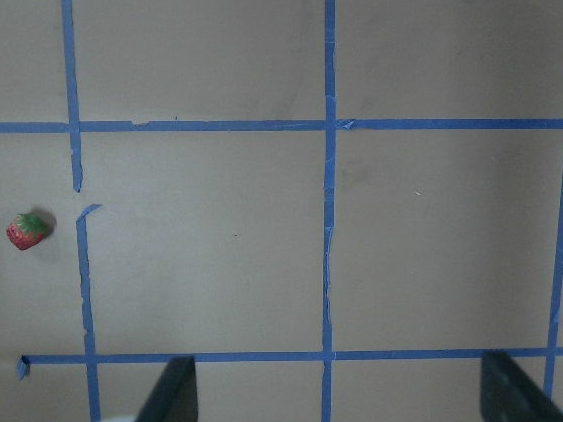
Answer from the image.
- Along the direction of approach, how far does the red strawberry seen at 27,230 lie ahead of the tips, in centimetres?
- 27.2 centimetres
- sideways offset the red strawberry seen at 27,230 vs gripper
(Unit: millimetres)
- 269 millimetres to the left
